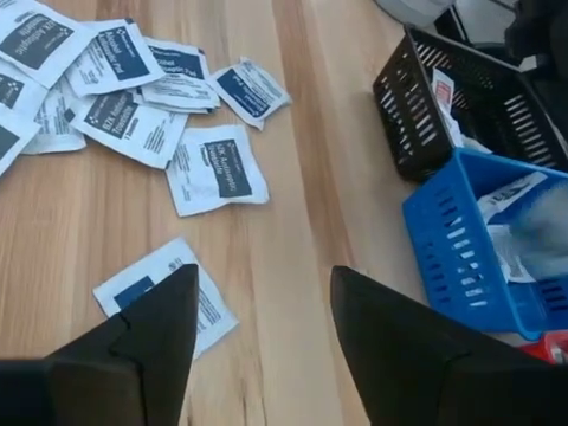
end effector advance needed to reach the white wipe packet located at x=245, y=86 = 0.173 m
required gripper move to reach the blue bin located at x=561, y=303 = 0.230 m right, 0.102 m down, 0.140 m forward
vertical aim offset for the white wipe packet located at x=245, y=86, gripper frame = 0.045 m up
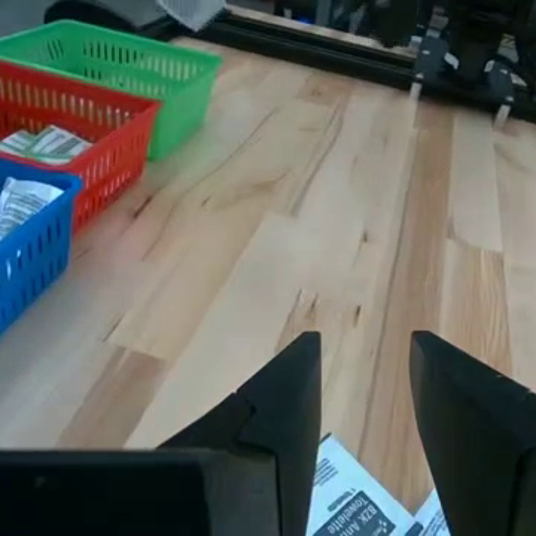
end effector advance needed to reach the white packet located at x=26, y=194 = 0.149 m
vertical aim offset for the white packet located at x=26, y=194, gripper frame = 0.009 m up
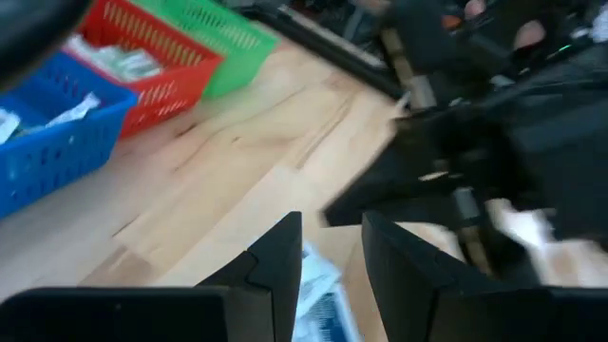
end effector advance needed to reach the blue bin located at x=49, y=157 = 0.054 m
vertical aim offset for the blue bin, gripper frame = 0.010 m up
